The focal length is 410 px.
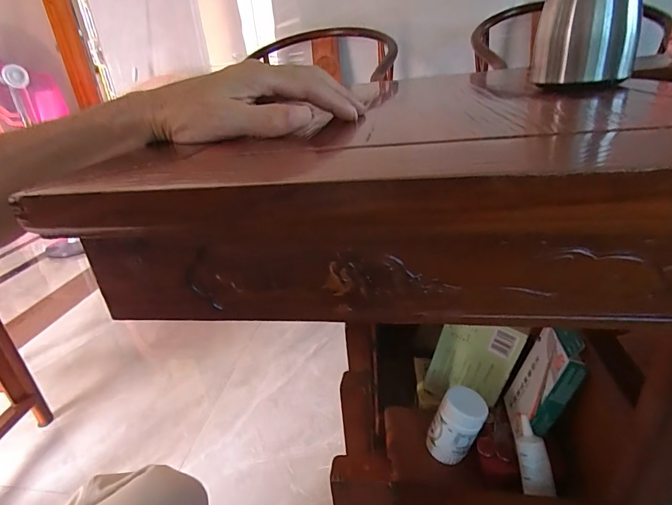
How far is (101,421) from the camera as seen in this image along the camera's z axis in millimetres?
1061

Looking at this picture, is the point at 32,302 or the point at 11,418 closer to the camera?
the point at 11,418

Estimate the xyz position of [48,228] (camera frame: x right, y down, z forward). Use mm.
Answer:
(-162, -13, 228)

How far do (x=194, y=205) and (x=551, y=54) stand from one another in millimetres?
379

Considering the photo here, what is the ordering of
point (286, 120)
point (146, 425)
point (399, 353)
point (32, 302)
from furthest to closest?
point (32, 302) → point (146, 425) → point (399, 353) → point (286, 120)

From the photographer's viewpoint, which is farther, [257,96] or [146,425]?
[146,425]

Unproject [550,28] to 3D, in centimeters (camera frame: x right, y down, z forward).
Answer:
(20.4, -21.3, 39.6)

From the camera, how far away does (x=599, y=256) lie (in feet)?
0.651

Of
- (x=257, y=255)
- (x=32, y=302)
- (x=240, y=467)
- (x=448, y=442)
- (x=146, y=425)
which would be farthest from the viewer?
(x=32, y=302)

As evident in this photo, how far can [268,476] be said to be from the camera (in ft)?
2.740

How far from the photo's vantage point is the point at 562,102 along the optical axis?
0.407 metres

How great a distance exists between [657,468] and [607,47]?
1.187ft

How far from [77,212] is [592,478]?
0.508 m

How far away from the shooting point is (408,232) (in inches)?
7.97

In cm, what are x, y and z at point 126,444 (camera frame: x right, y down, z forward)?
(-51.9, 47.5, 99.3)

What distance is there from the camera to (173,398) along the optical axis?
1.106 metres

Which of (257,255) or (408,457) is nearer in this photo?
(257,255)

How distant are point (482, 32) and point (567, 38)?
46.84 inches

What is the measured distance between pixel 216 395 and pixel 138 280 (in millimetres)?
921

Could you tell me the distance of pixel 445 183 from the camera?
0.585 feet

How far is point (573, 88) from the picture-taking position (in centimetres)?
39.7

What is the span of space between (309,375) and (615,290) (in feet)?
3.277

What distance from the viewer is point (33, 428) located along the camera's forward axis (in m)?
1.020
